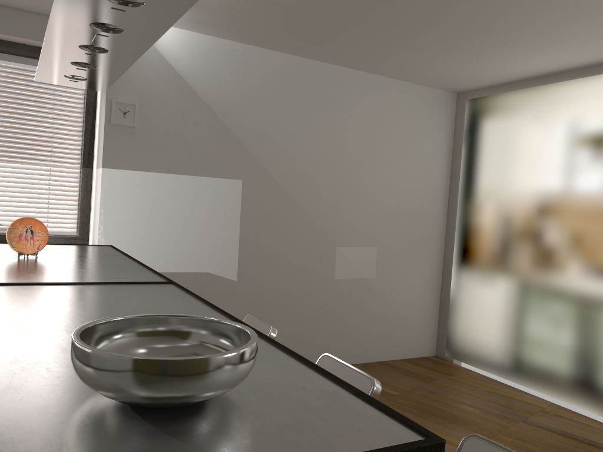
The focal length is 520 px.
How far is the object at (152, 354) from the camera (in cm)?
90.7
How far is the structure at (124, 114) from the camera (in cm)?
381.2
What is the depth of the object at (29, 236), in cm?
251.3
